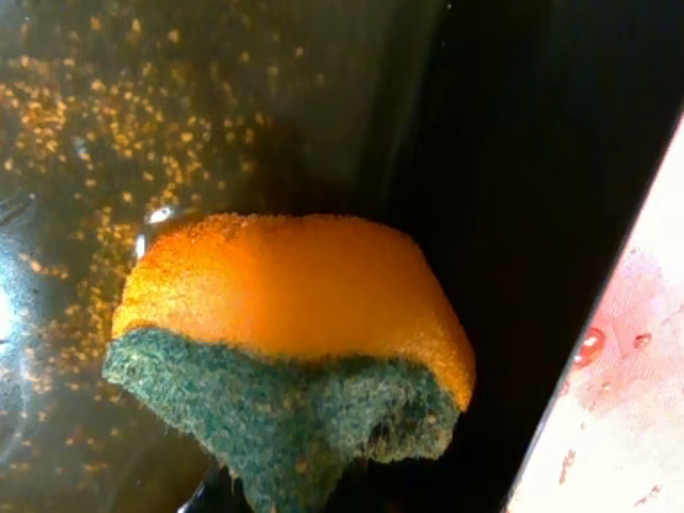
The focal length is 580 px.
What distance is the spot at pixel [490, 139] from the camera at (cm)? The camera is 8.0 cm from the spot at pixel [490, 139].
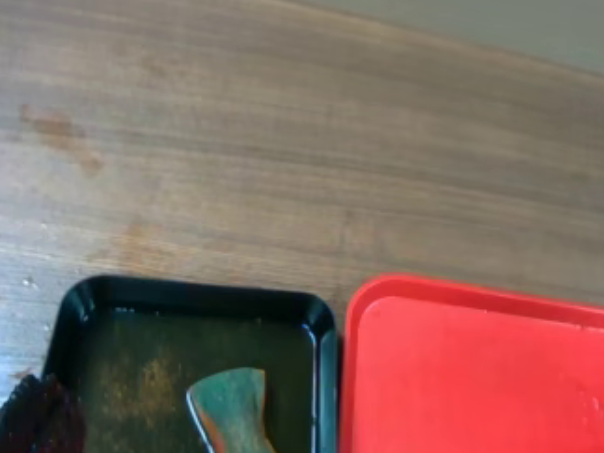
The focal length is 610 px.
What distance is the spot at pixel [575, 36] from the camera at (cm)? The camera is 68.5 cm from the spot at pixel [575, 36].
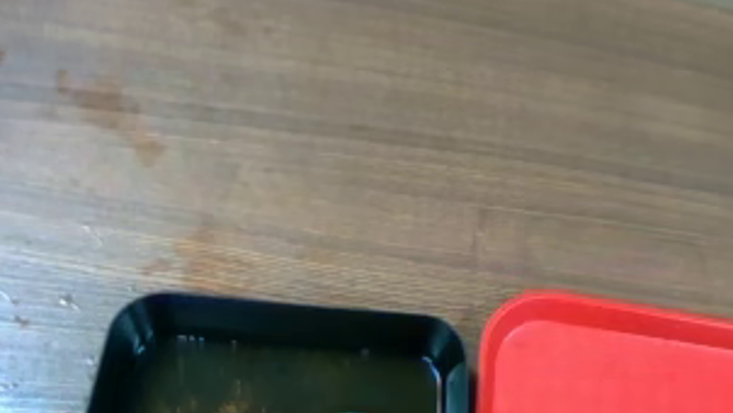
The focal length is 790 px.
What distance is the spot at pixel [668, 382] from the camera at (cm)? The camera is 47.8 cm from the spot at pixel [668, 382].
